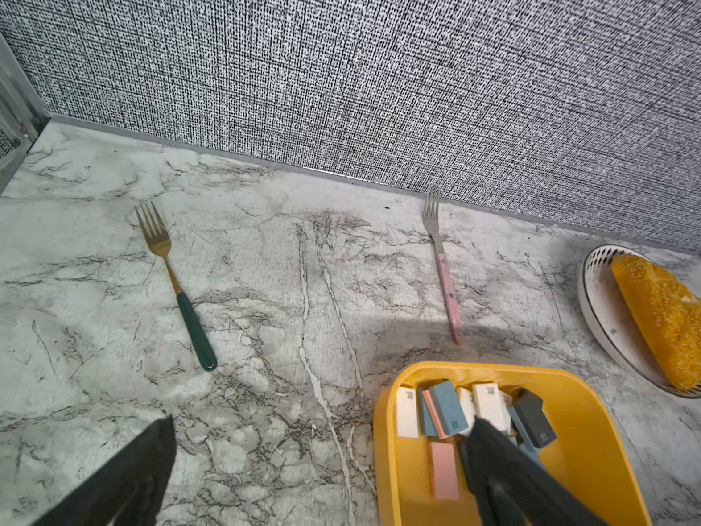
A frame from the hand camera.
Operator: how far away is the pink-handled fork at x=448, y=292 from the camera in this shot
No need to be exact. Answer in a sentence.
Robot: It's about 38 centimetres away.
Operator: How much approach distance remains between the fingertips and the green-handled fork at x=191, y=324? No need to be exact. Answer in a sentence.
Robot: The green-handled fork at x=191, y=324 is 18 centimetres ahead.
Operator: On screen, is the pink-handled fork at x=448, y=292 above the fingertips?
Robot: Yes.
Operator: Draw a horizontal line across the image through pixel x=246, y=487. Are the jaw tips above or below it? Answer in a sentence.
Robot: In the image, the jaw tips are above pixel x=246, y=487.
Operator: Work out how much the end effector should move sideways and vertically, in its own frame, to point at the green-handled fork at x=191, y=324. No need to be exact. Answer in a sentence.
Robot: The gripper should go 12 centimetres to the left and 10 centimetres down.
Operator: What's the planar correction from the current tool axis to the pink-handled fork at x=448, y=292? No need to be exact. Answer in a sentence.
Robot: Aligning the claw with the pink-handled fork at x=448, y=292 in the gripper's own frame takes 17 centimetres to the right and 12 centimetres down.
